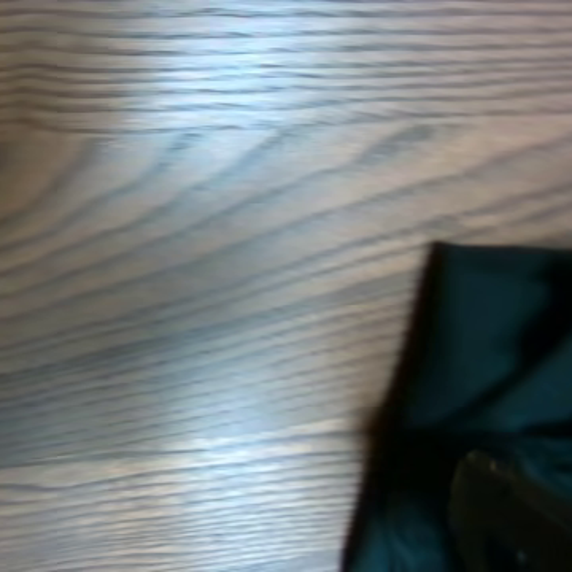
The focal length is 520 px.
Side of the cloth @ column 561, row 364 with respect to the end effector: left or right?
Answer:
It's right for the cloth @ column 561, row 364.
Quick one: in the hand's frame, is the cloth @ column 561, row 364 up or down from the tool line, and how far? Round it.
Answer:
Move the gripper 3cm down.
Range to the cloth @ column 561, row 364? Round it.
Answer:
Roughly 18cm.
